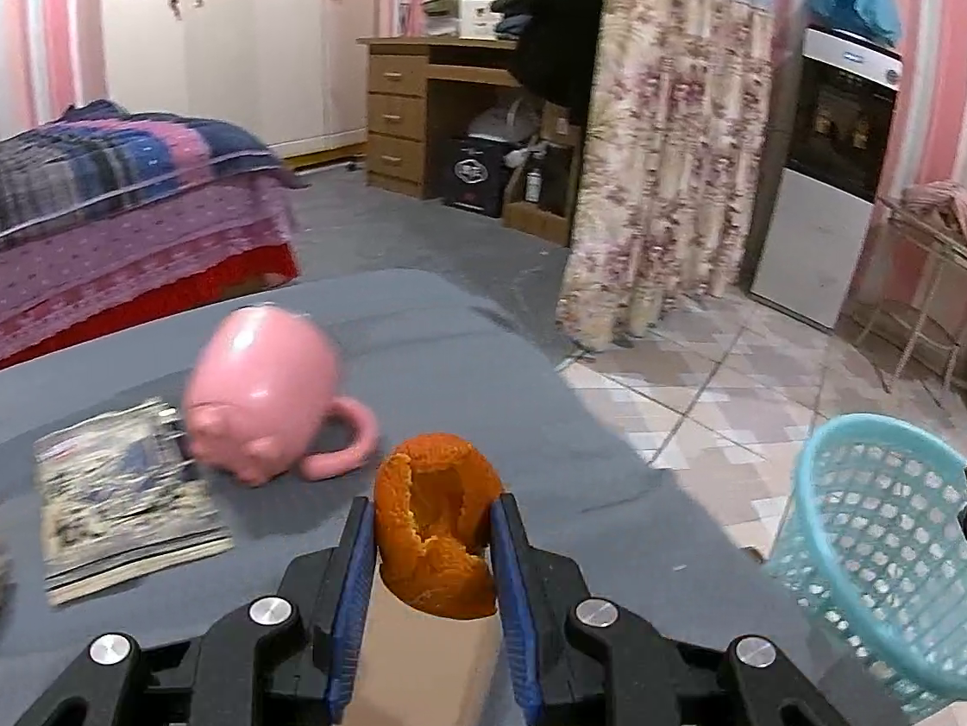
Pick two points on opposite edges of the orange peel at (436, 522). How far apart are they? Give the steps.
Physical size ≈ 4.0 cm
Edges: (431, 615), (441, 432)
Apparent size = √((441 − 431)² + (615 − 432)²) = 183 px
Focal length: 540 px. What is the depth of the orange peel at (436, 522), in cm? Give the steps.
Depth = focal length × physical size ÷ apparent size = 540 × 4.0 ÷ 183 = 11.8 cm
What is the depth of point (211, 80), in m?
2.099
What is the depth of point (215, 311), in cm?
39.1
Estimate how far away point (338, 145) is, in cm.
280.2
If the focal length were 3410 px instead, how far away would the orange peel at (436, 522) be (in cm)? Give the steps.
Depth = focal length × physical size ÷ apparent size = 3410 × 4.0 ÷ 183 = 74.5 cm
